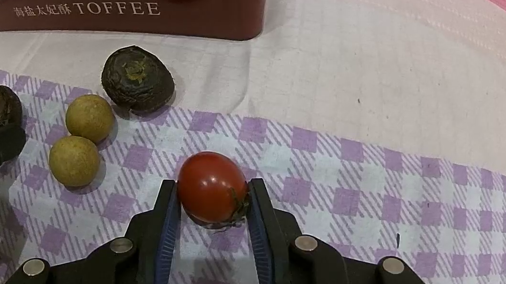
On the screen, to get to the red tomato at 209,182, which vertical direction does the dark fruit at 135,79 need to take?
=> Down
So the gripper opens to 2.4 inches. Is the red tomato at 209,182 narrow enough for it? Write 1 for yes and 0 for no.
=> 1
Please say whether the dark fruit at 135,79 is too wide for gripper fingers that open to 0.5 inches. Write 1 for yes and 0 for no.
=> 1
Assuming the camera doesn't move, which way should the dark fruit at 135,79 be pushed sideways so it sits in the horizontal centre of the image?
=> Right
